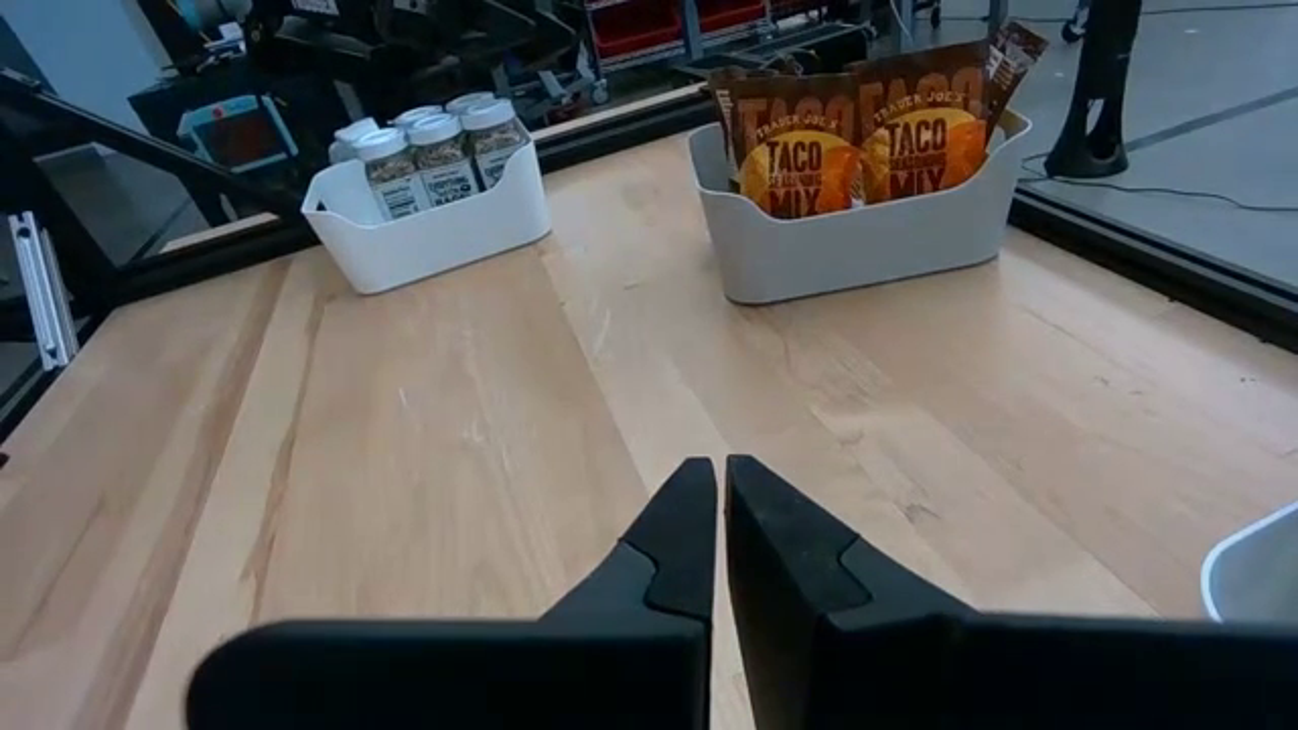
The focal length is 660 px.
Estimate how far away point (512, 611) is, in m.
0.273
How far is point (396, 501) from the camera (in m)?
0.342
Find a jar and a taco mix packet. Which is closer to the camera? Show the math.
Jar: pixel (443, 165), depth ≈ 55.0 cm
Taco mix packet: pixel (867, 134), depth ≈ 38.9 cm
Compare the depths: 38.9 < 55.0
Closer: taco mix packet
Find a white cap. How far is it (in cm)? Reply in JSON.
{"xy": [483, 114], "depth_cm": 54.0}
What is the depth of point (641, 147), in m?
0.740
